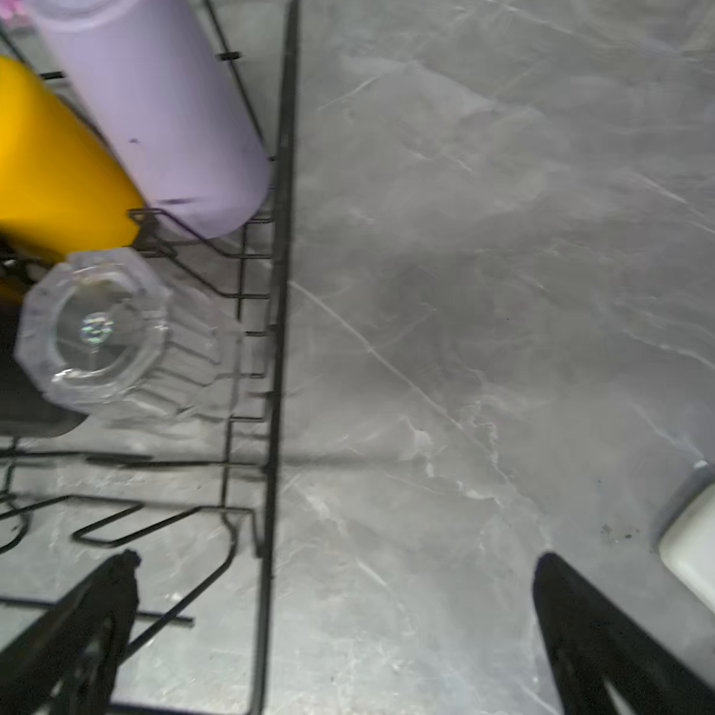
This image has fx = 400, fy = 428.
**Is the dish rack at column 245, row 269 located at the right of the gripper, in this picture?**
No

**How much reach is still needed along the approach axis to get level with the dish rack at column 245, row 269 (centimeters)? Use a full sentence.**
To be level with the dish rack at column 245, row 269, the gripper must still advance 22 cm.

